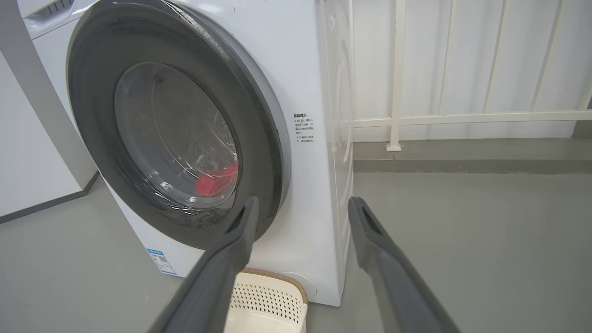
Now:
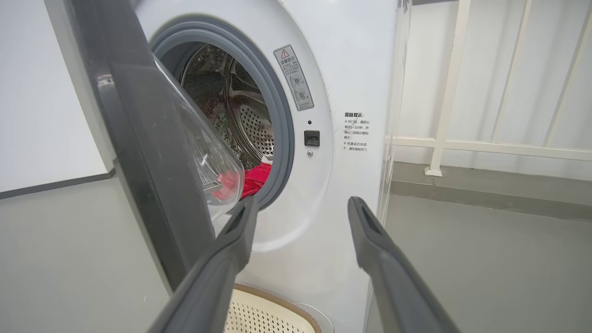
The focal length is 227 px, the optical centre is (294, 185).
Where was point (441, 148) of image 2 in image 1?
[397, 125]
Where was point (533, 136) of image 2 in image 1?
[475, 105]
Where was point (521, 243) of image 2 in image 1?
[469, 199]
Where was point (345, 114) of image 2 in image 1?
[293, 115]
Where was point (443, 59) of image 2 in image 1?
[390, 45]
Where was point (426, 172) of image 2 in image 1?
[387, 148]
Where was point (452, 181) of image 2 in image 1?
[410, 154]
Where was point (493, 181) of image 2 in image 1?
[445, 149]
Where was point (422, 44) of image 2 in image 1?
[370, 32]
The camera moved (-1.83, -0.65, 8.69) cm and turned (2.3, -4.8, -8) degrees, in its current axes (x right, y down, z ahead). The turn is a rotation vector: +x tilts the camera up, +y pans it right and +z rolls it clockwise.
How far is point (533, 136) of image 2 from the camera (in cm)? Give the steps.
In image 1: (475, 105)
Lens distortion: too large to triangulate
Depth ≈ 96.9 cm
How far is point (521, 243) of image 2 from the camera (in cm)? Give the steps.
In image 1: (469, 199)
Lens distortion: too large to triangulate
Depth ≈ 76.6 cm
